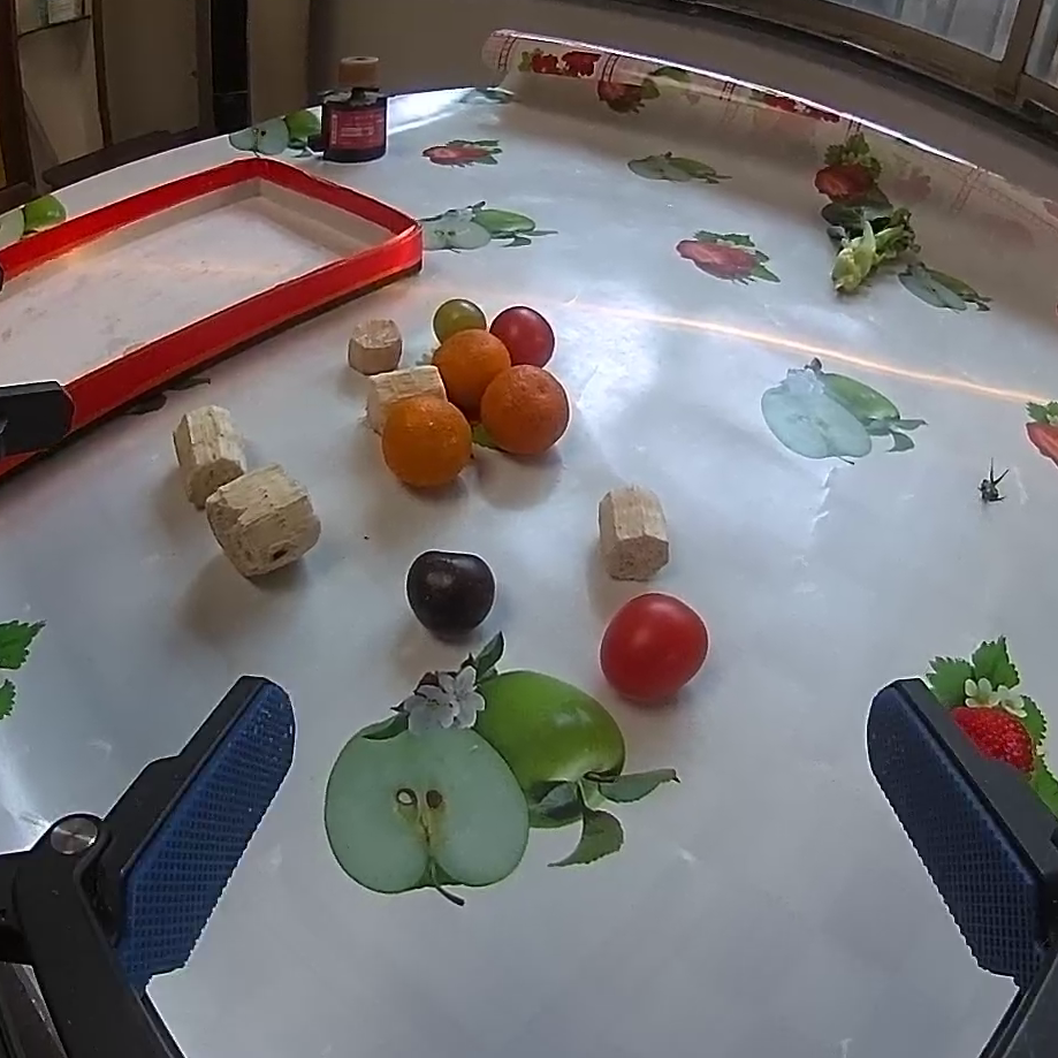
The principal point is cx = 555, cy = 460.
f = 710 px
**where is the small dark bottle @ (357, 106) relative to the camera? answer as x, y, z in cm, using x right, y down, z forward.**
[-18.4, -31.5, 51.6]

